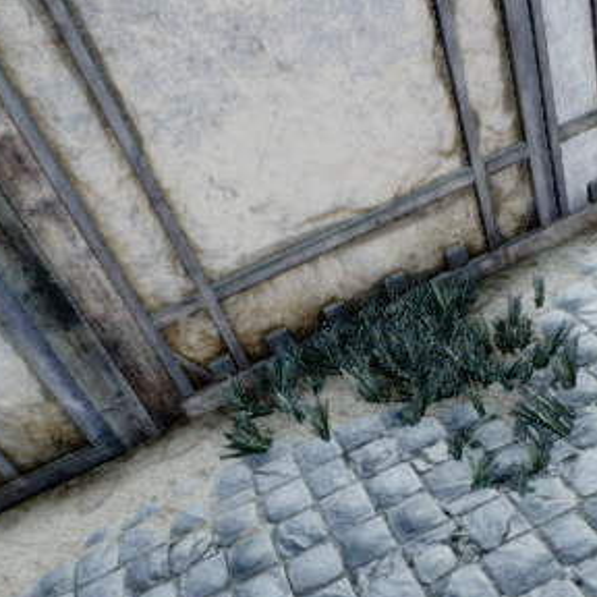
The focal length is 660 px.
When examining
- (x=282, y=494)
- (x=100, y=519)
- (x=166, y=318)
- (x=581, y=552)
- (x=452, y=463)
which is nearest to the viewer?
(x=581, y=552)

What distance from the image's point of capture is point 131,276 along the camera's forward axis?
12.7 feet

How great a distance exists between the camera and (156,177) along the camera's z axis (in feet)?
12.3

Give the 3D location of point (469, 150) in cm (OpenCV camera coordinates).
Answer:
(103, -83, 407)

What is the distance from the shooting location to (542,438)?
9.26ft

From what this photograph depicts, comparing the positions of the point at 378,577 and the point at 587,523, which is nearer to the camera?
the point at 587,523

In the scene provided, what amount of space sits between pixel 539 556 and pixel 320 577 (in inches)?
36.6

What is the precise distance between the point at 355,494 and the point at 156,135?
207cm

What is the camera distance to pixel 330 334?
423 cm

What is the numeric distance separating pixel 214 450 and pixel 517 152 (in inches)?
100

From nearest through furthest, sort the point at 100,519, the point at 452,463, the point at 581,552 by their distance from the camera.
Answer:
1. the point at 581,552
2. the point at 452,463
3. the point at 100,519

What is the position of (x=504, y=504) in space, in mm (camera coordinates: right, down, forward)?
(881, 880, 2642)

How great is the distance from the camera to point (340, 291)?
4207 millimetres

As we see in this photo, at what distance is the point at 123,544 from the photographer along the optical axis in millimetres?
3381

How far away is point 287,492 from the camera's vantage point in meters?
3.25

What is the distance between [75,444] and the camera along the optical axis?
4.07 meters

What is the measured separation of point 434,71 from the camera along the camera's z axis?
12.8 ft

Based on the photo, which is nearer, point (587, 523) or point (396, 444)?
point (587, 523)

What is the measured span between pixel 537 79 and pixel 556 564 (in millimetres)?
2863

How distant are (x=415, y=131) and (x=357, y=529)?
91.0 inches

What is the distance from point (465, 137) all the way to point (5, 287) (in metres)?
2.66

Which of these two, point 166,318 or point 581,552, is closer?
point 581,552

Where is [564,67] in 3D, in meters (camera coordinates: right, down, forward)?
(1.58, -1.31, 4.09)
